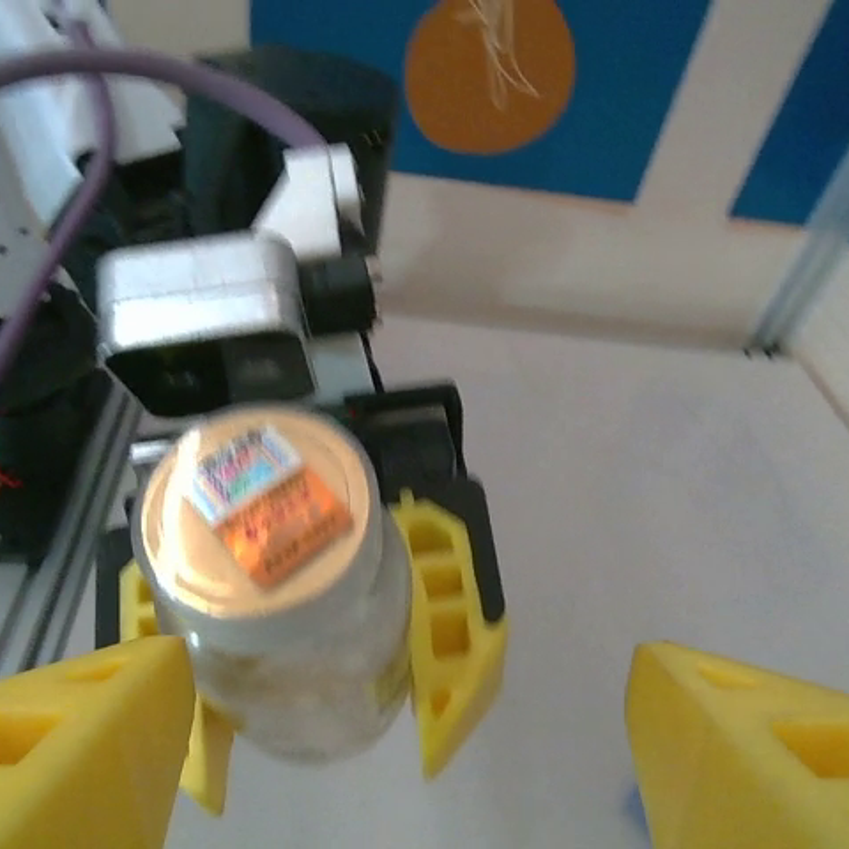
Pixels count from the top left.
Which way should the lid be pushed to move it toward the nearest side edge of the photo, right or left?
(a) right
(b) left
b
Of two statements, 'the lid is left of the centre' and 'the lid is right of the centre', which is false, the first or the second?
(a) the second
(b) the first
a
